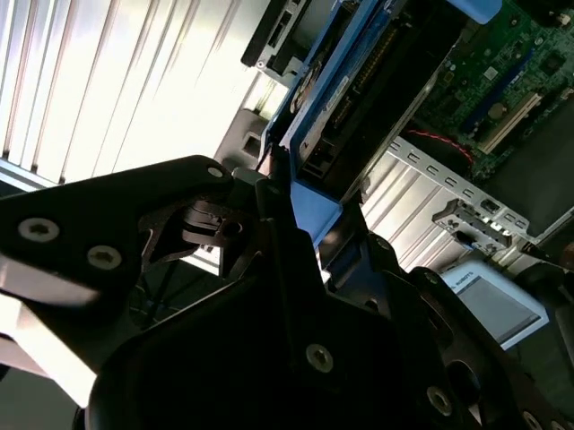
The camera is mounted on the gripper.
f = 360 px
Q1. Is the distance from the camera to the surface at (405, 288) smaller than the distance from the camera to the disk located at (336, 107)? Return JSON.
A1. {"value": true}

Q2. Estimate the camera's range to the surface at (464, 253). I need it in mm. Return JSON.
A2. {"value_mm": 571}

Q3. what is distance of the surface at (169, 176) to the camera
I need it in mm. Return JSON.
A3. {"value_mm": 96}

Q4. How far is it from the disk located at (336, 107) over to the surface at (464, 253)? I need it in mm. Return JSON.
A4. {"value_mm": 526}

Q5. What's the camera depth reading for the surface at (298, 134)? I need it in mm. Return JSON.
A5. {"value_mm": 157}

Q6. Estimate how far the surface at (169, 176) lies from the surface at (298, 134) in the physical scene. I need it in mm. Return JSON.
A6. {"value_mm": 76}

